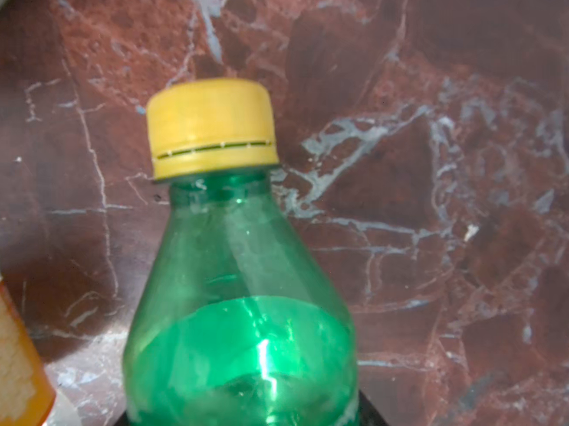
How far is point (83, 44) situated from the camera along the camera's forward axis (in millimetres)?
89

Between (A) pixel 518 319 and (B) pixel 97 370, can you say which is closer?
(B) pixel 97 370

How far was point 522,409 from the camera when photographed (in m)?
0.142

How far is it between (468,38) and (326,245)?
8.1 centimetres

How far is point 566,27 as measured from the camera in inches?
4.59

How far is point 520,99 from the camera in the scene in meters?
0.118

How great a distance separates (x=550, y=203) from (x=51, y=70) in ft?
0.604

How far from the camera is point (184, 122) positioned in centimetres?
6.2

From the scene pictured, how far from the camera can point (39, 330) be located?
0.325 ft

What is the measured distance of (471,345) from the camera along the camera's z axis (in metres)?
0.132

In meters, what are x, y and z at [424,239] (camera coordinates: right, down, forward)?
(0.053, 0.010, 0.120)

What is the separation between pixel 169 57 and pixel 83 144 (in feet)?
0.131

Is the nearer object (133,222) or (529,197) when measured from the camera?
(133,222)

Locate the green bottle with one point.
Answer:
[238, 328]

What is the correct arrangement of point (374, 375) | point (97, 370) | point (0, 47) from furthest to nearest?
point (374, 375)
point (97, 370)
point (0, 47)

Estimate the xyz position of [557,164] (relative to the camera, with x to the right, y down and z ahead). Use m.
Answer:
(0.100, -0.016, 0.124)

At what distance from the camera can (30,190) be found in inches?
3.63

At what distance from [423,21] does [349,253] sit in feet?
0.254
